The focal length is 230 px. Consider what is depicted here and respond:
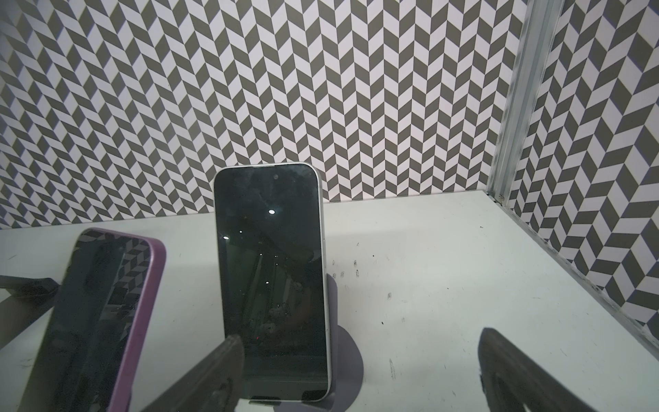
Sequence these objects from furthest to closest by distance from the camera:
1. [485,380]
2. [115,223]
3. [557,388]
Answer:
[115,223] > [485,380] > [557,388]

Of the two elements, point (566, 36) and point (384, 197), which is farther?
point (384, 197)

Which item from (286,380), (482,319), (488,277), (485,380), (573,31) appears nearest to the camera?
(485,380)

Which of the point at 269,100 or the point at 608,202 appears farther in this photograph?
the point at 269,100

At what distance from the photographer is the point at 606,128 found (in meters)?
0.28

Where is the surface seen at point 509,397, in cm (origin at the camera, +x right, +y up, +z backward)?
(4.9, -5.3, -7.2)

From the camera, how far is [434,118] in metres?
0.43

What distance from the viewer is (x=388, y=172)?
0.48 m

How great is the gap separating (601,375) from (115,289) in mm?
353

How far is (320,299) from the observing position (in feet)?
0.47

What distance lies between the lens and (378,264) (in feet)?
1.04

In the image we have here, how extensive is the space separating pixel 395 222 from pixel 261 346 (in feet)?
0.95

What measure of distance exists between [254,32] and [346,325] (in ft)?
1.40

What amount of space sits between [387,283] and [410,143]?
28.3 cm

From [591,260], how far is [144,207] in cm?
81.1

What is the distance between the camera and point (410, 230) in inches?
14.69

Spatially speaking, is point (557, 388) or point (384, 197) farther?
point (384, 197)

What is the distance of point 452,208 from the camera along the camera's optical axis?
0.42 m

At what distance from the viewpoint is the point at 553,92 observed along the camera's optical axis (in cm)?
35.3

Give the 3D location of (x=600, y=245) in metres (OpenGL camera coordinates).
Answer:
(0.329, -0.034, -0.304)

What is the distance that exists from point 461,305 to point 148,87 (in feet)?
1.90

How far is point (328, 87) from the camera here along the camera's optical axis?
0.40m

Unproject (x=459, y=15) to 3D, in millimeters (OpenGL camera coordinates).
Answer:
(168, 296, -359)
